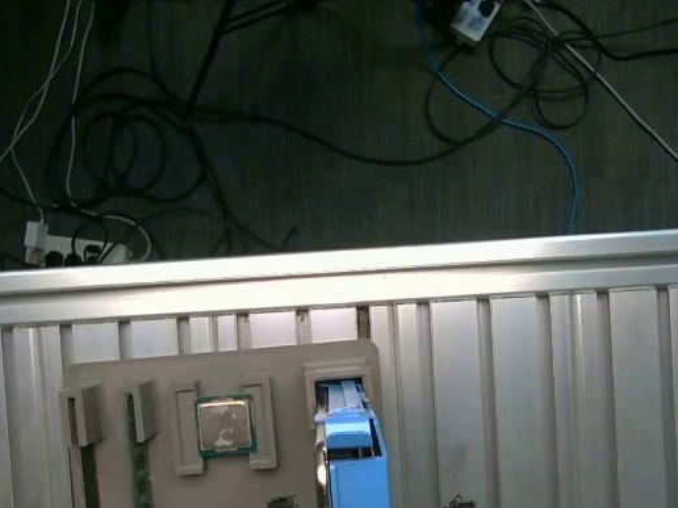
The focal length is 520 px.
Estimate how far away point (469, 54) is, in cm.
116.0
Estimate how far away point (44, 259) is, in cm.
117.4
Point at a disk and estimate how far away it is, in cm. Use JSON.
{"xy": [358, 474], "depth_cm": 18.5}
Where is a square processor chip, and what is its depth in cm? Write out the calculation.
Position in the image: (225, 425)
Edges: (224, 397), (228, 454)
Apparent size = √((228 − 224)² + (454 − 397)²) = 57 px
Real size ≈ 3.7 cm
Distance = focal length × real size / apparent size = 520 × 3.7 / 57 = 33.8 cm
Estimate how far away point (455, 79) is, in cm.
116.1
